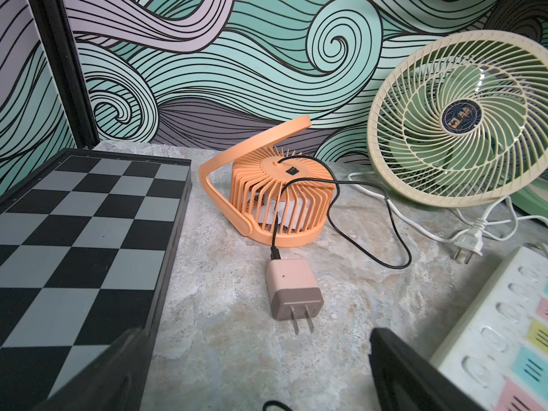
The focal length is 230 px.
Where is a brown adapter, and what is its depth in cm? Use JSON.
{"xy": [292, 295], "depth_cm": 19.0}
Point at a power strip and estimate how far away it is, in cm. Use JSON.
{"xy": [520, 338], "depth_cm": 17.9}
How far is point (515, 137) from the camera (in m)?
0.310
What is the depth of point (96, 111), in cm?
42.2
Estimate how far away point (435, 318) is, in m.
0.219
